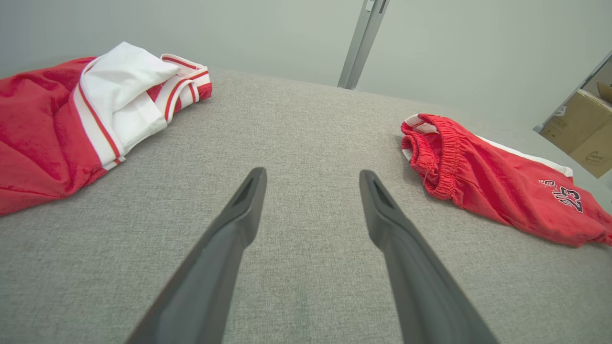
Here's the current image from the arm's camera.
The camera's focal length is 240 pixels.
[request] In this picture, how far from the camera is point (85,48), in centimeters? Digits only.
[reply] 47.5
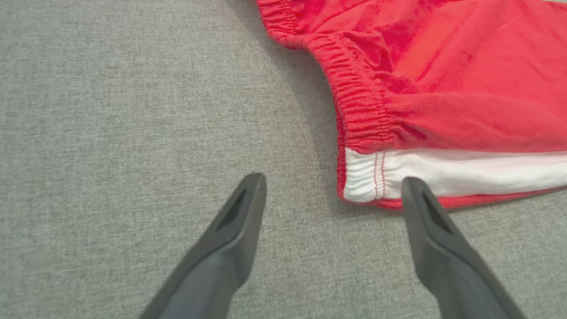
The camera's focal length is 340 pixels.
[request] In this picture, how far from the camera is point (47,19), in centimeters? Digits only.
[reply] 18.4
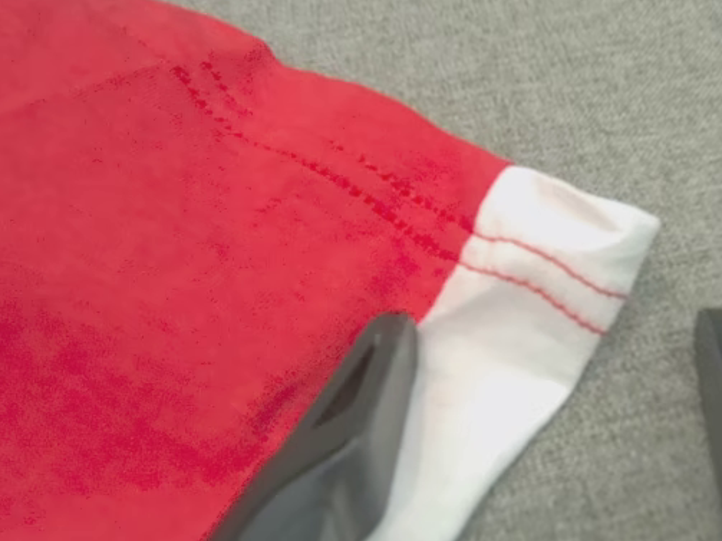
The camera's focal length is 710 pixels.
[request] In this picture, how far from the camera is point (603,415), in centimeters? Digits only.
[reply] 9.0
